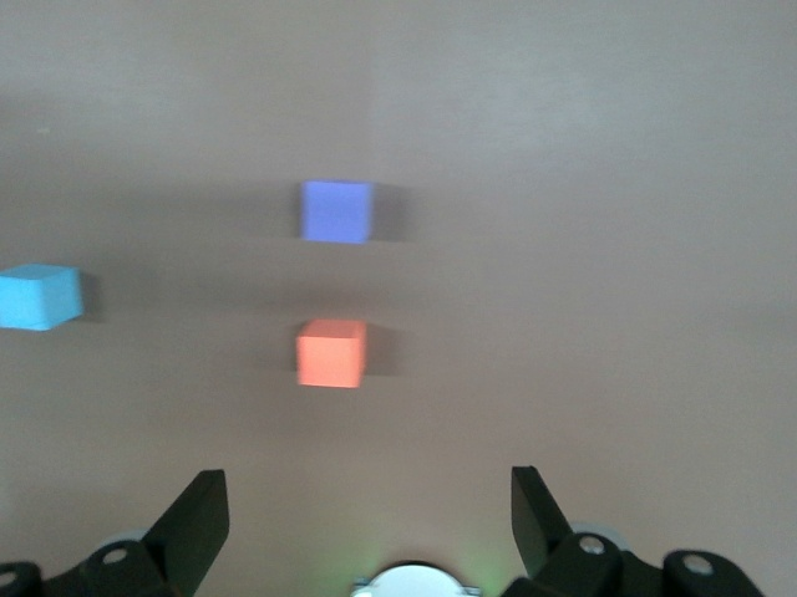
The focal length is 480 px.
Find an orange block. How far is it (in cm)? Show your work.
Location: (330, 345)
Opposite edges: (331, 320), (331, 386)
Apparent size = 386 - 320 = 66 px
Real size ≈ 7.8 cm
Distance from the camera = focal length × real size / apparent size = 480 × 7.8 / 66 = 56.7 cm
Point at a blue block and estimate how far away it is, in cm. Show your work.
Location: (40, 295)
Opposite edges: (41, 265), (41, 330)
Apparent size = 330 - 265 = 65 px
Real size ≈ 7.9 cm
Distance from the camera = focal length × real size / apparent size = 480 × 7.9 / 65 = 58.3 cm
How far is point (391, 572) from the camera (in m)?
0.694
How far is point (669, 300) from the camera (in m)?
0.550
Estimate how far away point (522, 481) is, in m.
0.142
